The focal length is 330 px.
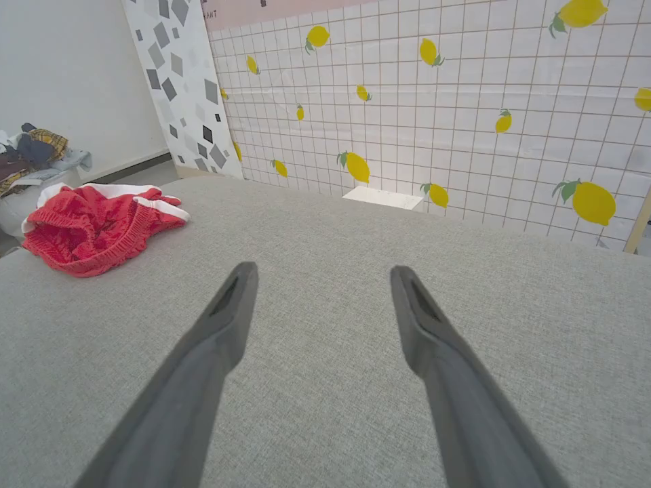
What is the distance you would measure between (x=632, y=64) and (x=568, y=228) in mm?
304

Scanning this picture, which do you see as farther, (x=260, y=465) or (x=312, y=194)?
(x=312, y=194)

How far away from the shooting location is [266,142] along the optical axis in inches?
43.73

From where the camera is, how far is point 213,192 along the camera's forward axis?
1.742 ft

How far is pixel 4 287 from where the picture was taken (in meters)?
0.361

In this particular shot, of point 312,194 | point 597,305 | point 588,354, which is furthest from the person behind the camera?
point 312,194

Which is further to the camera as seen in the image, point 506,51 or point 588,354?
point 506,51

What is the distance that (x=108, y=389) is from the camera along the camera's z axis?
9.05 inches

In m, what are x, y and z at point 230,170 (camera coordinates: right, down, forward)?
(-0.373, -0.289, 1.299)

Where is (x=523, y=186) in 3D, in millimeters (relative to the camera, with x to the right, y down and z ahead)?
(414, -120, 712)

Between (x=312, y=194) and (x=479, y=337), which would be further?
(x=312, y=194)

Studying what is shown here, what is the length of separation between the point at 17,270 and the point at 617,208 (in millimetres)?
958

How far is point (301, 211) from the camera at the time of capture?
42.7 cm

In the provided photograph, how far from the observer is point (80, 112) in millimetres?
1477

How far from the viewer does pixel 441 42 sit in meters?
0.675

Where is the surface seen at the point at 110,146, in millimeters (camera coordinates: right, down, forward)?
(-1082, -494, 1622)

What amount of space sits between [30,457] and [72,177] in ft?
4.447

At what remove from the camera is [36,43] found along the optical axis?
1.282m

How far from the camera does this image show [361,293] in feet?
0.924

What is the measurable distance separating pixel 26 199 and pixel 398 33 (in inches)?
51.40

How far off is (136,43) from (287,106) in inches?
30.82

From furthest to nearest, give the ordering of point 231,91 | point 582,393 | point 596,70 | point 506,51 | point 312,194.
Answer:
point 231,91 → point 506,51 → point 596,70 → point 312,194 → point 582,393

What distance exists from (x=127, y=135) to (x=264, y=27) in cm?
116.0
